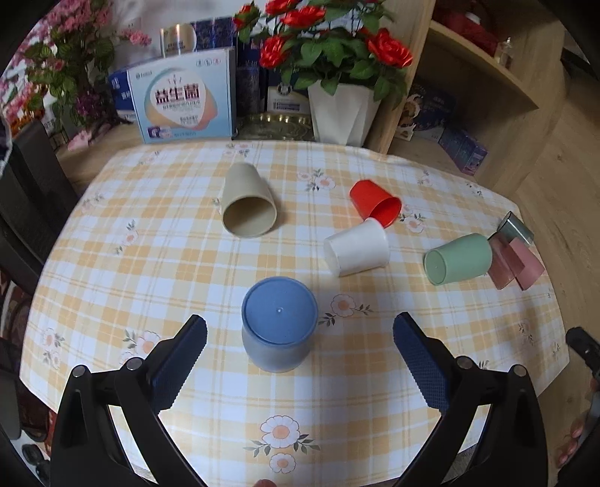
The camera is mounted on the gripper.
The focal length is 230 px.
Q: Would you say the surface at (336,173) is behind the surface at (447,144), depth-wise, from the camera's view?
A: no
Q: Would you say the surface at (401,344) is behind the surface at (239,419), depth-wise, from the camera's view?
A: no
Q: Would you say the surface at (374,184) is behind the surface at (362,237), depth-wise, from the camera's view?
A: yes
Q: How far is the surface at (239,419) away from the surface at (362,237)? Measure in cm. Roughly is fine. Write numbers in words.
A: twenty-four centimetres
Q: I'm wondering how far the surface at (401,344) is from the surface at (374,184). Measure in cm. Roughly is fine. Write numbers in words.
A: twenty-nine centimetres
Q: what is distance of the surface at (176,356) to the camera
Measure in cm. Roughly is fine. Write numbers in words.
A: eight centimetres
